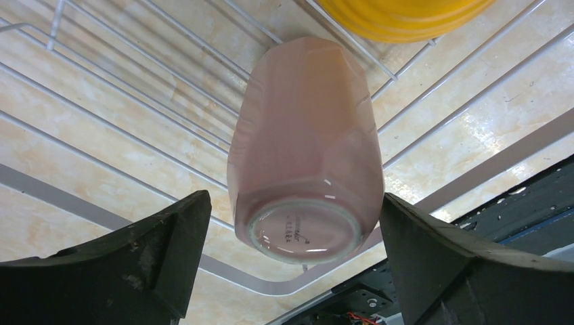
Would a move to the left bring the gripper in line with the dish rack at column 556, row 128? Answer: Nope
